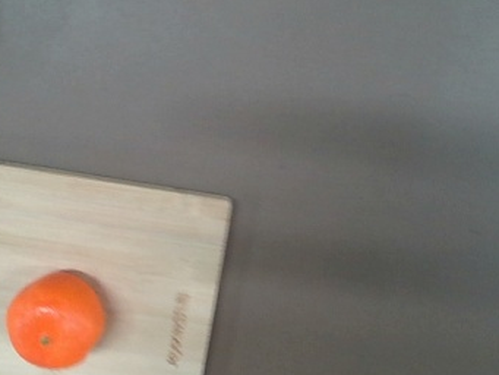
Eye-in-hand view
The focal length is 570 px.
Is the width of the orange at (57,318) under 0.04 m? True or false? false
hey, quick one: which side does the orange at (57,318) need to scoot toward to be centred horizontally in the picture? right
